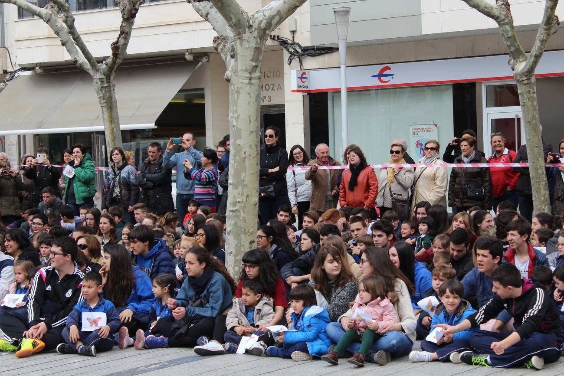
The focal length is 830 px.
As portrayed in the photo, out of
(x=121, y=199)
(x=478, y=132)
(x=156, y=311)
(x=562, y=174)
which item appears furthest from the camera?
(x=478, y=132)

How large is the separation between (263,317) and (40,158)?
9841 mm

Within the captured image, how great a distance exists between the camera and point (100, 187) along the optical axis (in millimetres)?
20852

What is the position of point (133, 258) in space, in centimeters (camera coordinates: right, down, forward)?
(-171, 81, 958)

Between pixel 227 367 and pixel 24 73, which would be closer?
pixel 227 367

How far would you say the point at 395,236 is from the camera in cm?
956

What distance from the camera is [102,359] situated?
7.97 m

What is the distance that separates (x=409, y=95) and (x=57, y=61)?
9.87 m

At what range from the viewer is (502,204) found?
10423 millimetres

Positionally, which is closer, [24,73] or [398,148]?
[398,148]

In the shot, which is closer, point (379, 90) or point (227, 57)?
point (227, 57)

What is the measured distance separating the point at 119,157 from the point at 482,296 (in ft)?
27.3

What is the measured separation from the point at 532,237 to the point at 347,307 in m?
2.66

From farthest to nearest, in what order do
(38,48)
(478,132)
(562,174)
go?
(38,48) → (478,132) → (562,174)

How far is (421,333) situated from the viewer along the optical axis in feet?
25.6

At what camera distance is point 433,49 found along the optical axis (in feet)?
57.5

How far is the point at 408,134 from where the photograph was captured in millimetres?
18502

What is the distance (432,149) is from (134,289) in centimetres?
518

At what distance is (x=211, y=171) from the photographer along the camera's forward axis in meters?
13.0

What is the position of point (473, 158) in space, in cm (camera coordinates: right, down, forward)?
(271, -41, 1177)

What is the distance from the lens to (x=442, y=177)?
11.8 meters

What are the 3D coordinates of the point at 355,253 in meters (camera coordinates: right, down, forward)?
(0.83, 0.74, 9.45)

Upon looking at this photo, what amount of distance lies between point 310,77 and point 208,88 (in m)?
3.07
